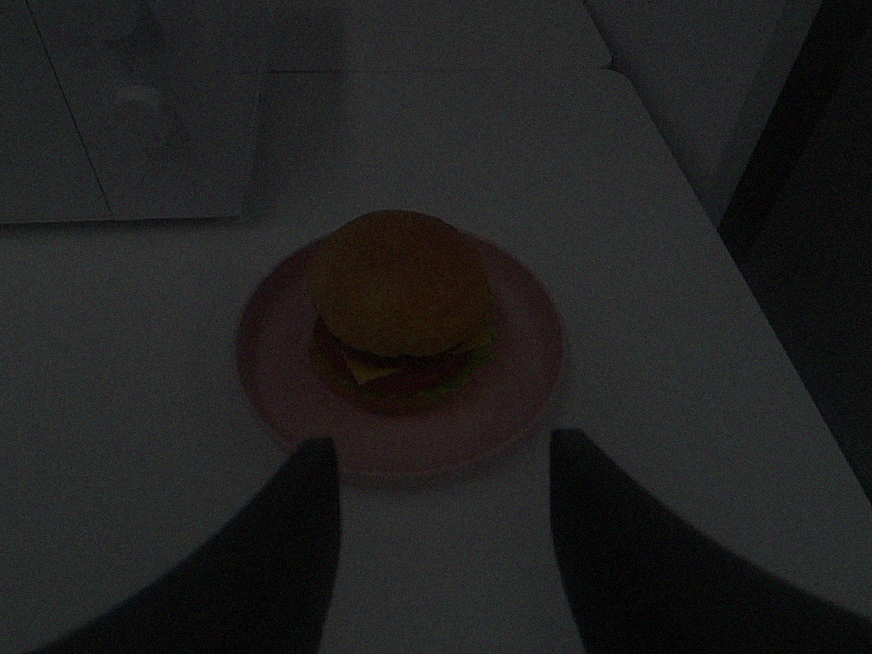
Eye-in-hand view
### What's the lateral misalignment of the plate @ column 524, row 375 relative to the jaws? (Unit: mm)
63 mm right

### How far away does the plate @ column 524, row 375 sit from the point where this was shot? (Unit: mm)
441 mm

